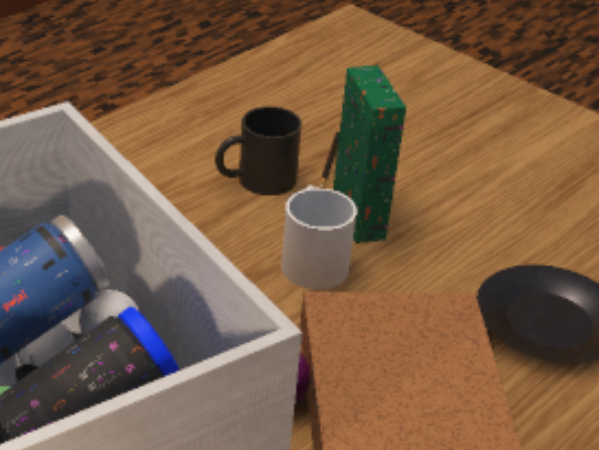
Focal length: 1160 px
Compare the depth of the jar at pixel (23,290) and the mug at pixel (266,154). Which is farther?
The mug.
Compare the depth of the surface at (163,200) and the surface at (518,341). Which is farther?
The surface at (518,341).
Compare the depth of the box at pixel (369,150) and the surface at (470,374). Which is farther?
The box at pixel (369,150).
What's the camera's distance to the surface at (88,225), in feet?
Around 3.9 ft.
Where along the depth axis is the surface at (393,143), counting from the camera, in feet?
Around 4.2 ft.
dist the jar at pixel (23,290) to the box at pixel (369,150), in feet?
Around 1.5 ft.
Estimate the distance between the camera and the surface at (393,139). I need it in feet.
Around 4.2 ft.
